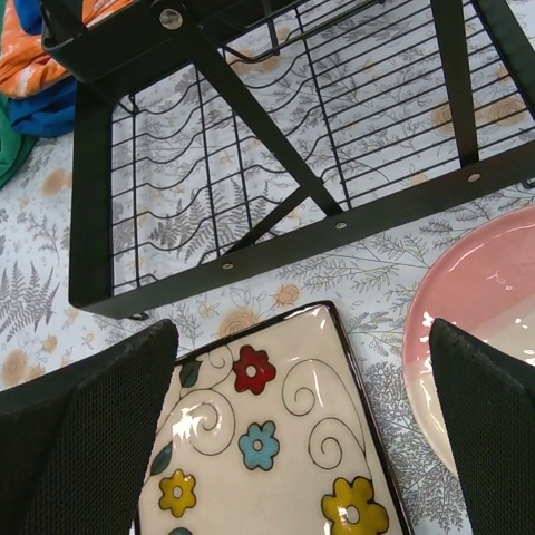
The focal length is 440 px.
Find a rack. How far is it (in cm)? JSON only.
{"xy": [236, 155], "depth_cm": 44.3}
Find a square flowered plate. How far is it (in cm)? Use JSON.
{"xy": [269, 446], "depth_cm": 33.2}
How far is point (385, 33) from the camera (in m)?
0.42
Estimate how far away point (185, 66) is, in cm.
51.8
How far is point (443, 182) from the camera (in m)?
0.29
